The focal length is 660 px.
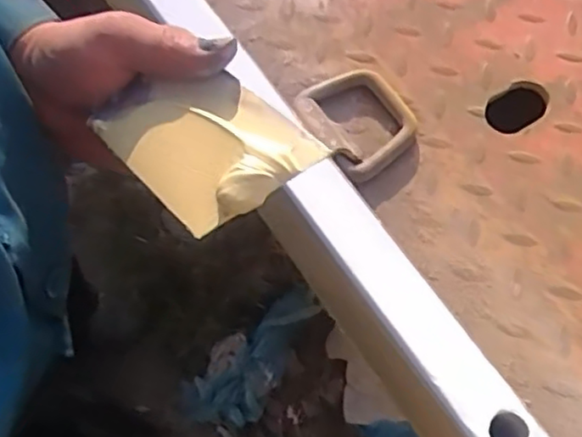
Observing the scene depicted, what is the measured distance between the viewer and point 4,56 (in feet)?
1.210

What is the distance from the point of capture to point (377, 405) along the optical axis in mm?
1412

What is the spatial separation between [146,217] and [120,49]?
1.145 metres

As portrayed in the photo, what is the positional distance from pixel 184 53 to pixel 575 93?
32.4cm

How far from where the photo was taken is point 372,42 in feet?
1.754

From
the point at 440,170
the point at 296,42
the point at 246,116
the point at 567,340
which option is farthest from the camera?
the point at 296,42

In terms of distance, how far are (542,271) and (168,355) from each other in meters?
1.132

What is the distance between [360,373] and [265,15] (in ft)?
3.361

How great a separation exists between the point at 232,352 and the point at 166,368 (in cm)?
14.8

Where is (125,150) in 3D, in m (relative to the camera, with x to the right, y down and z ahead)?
(-0.089, -0.037, 0.357)

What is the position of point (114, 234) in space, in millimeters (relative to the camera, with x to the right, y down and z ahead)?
(-390, 36, 1454)

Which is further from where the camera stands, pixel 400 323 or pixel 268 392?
pixel 268 392

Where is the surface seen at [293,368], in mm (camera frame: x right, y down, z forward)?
(7, 337, 1470)

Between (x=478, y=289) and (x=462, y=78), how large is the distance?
0.571 ft

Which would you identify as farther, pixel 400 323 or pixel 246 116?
pixel 400 323

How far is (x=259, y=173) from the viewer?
313mm

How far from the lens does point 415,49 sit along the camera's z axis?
20.94 inches

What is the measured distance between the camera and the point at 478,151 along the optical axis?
1.623 ft

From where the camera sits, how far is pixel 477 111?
0.509 meters

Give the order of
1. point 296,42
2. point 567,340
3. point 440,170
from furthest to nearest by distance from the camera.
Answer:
point 296,42 → point 440,170 → point 567,340

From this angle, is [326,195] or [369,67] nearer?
[326,195]

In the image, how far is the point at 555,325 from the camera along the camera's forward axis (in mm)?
439

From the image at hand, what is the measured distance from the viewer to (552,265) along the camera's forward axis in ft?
1.502
